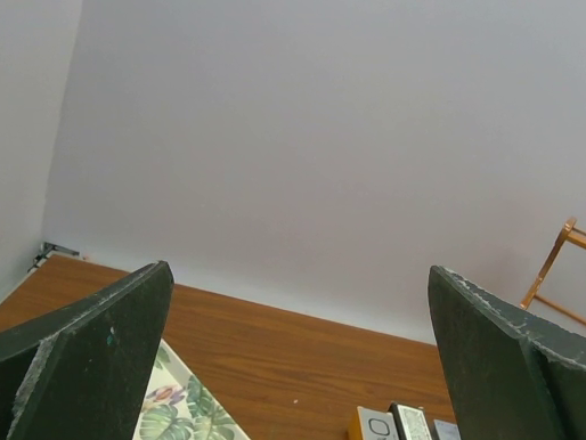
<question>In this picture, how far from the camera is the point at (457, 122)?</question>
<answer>approx. 69.3 cm</answer>
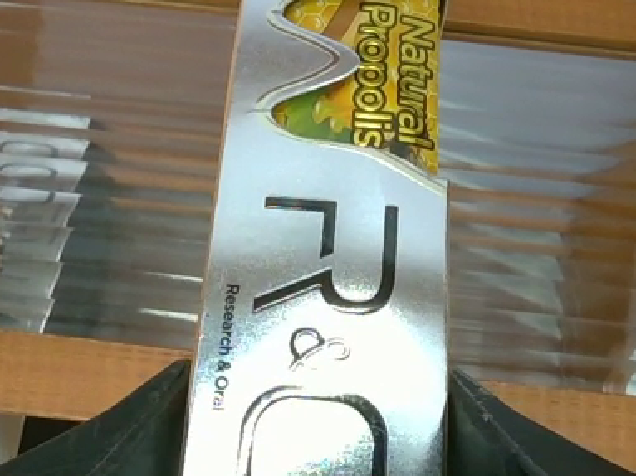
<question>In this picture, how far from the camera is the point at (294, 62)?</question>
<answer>approx. 14.4 cm</answer>
